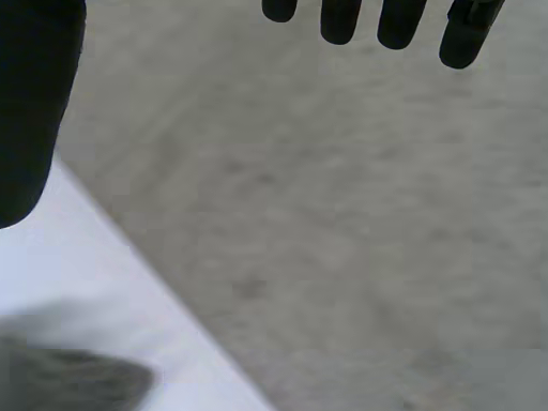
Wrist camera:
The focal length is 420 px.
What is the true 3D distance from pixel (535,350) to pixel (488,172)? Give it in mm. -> That's roughly 189 millimetres.
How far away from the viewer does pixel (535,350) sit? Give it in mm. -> Pixel (535,350) sits about 443 millimetres away.
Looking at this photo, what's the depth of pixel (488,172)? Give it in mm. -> 456 millimetres, roughly.
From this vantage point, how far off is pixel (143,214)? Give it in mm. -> I'd estimate 489 millimetres.
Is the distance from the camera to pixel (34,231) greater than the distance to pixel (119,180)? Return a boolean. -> false
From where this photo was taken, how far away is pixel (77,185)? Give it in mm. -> About 496 millimetres.
